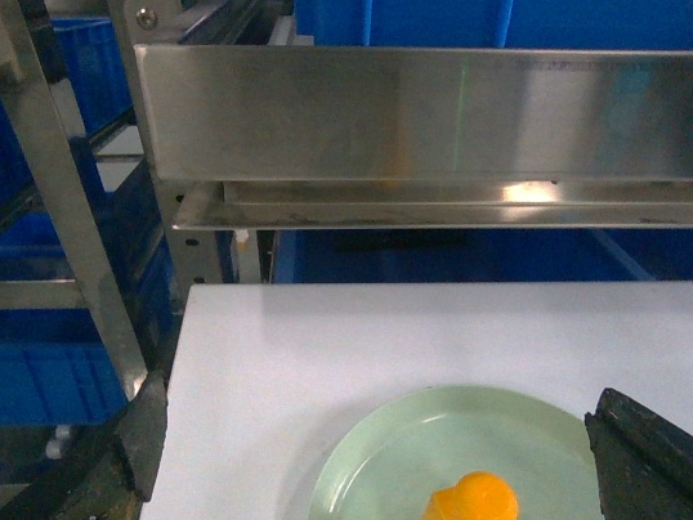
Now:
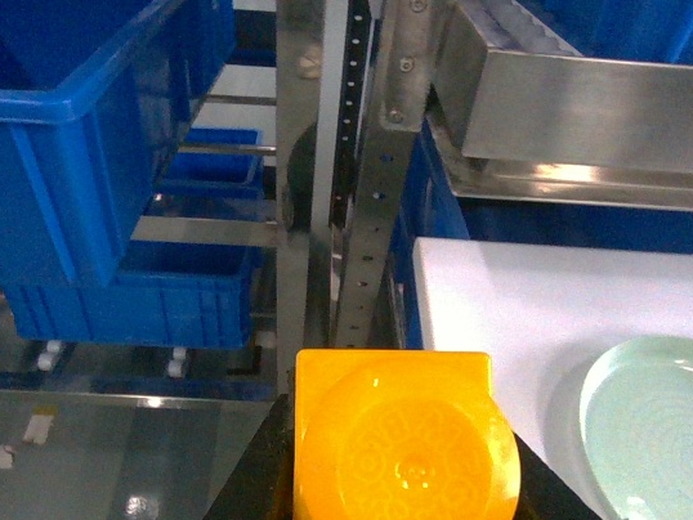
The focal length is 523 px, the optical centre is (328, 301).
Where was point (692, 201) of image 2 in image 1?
[481, 216]
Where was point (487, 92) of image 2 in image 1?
[152, 96]
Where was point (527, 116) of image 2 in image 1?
[213, 123]
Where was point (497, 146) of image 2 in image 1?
[194, 163]
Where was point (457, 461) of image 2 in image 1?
moved
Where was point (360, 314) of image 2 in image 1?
hidden
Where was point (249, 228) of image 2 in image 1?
[48, 288]
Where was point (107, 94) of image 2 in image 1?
out of view
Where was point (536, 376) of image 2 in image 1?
[283, 452]
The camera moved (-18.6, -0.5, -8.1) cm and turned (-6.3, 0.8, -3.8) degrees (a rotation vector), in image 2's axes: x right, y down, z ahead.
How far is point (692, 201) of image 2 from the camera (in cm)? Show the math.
Same point in image 1: (481, 216)
Lens distortion: small
Without the rotation = (481, 216) rotated by (6.3, -0.8, 3.8) degrees = (484, 167)
Parallax in x = 484 - 692 = -208 px
Pixels from centre = 484 - 328 = 156 px
Depth = (focal length * move right - pixels from centre * move ahead) / parallax = (523 * (-18.6) - 156 * (-8.1)) / (-208) = (-9727.8 - (-1263.6)) / (-208) = -8464.2 / (-208) = 40.7 cm
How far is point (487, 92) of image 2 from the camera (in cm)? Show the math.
Same point in image 1: (152, 96)
Lens distortion: small
Without the rotation = (152, 96) rotated by (6.3, -0.8, 3.8) degrees = (151, 13)
Parallax in x = 151 - 487 = -336 px
Pixels from centre = 151 - 328 = -177 px
Depth = (focal length * move right - pixels from centre * move ahead) / parallax = (523 * (-18.6) - (-177) * (-8.1)) / (-336) = (-9727.8 - 1433.7) / (-336) = -11161.5 / (-336) = 33.2 cm
